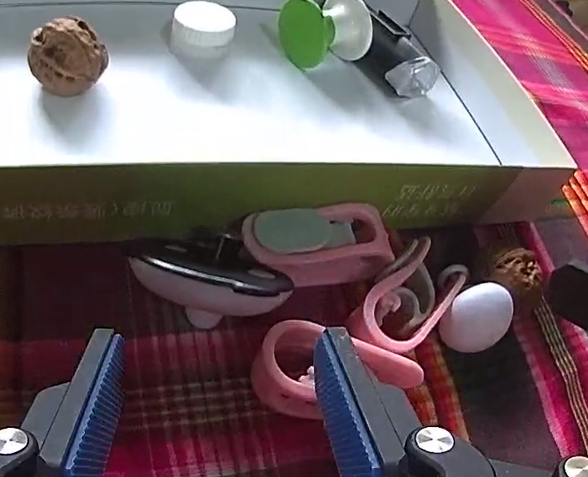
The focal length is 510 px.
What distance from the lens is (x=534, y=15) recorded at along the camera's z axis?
38.7 centimetres

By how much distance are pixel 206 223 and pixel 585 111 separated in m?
0.276

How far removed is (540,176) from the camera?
182 mm

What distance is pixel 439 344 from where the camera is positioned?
0.164 meters

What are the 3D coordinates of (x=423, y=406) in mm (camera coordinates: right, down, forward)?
(41, 51, 149)

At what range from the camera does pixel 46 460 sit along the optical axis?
0.069m

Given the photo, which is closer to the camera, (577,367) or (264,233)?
(264,233)

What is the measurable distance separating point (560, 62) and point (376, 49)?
0.205 m

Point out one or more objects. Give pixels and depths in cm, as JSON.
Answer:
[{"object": "shallow green-walled box", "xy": [219, 198], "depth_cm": 14.2}, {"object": "white egg", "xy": [475, 315], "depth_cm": 15.1}, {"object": "green-and-white spool", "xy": [318, 29], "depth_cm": 21.0}, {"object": "white cap", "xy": [203, 29], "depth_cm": 19.5}, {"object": "black-and-white gadget", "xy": [210, 282], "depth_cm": 11.9}, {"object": "black lamp", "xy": [395, 54], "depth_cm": 22.4}]

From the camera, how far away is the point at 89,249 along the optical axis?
0.483 feet

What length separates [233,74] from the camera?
212 millimetres

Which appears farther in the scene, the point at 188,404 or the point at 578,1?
the point at 578,1

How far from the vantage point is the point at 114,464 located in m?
0.115

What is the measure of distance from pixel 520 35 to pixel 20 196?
0.360 m

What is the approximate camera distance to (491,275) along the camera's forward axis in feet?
0.541

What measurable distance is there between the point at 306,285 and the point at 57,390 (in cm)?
8.2

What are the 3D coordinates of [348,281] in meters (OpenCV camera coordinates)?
(0.018, 0.014, 0.164)

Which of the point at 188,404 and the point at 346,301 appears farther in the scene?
the point at 346,301
